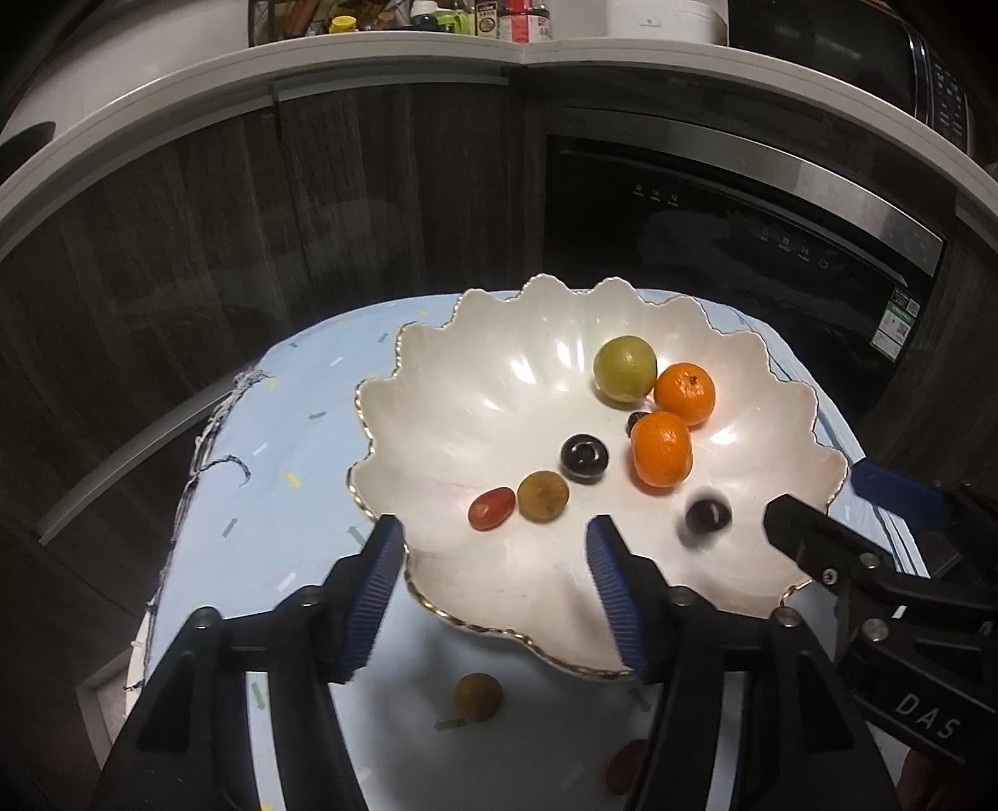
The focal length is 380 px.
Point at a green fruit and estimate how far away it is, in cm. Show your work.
Location: (624, 367)
Edge pixels: (622, 335), (627, 403)
Span in the image = √((627 − 622)² + (403 − 335)²) = 68 px
Real span ≈ 4.8 cm
Distance from the camera = focal length × real span ÷ span in the image = 380 × 4.8 ÷ 68 = 26.8 cm
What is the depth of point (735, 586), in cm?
15.6
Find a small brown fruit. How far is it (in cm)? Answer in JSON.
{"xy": [478, 697], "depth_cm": 13.7}
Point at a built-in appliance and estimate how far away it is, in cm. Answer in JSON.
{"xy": [748, 211], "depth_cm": 33.7}
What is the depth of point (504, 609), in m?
0.154
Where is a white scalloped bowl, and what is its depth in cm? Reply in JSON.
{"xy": [473, 399], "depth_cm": 27.1}
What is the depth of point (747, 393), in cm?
23.6
